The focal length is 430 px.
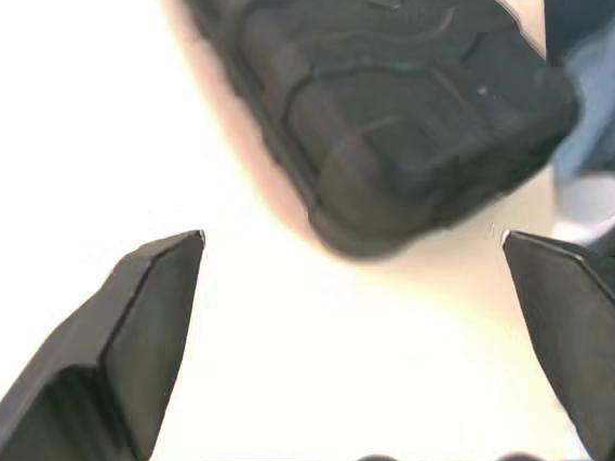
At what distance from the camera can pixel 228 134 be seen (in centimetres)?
19.4

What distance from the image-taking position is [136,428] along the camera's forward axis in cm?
6.8

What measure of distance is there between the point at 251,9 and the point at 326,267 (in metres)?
0.113

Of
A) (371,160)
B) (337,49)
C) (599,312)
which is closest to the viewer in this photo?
(599,312)

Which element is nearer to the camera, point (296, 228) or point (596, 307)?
point (596, 307)

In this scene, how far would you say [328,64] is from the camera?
6.36 inches

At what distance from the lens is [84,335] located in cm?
6.2

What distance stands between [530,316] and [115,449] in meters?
0.082

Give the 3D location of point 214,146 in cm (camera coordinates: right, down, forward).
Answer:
(-4.1, -3.7, 19.0)

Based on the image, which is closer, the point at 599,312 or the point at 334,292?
the point at 599,312

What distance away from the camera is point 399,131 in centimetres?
15.0

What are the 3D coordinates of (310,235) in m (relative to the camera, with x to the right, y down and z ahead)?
(0.002, 0.002, 0.189)

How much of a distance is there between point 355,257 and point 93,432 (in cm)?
12.7

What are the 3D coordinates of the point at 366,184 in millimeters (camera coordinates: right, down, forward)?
(20, -16, 142)

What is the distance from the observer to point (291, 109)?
16.3 centimetres

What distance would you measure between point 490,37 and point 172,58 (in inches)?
5.88

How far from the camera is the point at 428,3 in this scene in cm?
19.3

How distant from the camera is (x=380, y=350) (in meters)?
0.177

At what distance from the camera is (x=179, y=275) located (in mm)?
86

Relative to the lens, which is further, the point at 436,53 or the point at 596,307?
the point at 436,53

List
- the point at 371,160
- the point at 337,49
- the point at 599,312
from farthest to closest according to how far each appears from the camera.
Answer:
1. the point at 337,49
2. the point at 371,160
3. the point at 599,312

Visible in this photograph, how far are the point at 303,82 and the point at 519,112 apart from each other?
0.088 metres

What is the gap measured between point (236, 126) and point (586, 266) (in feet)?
0.519
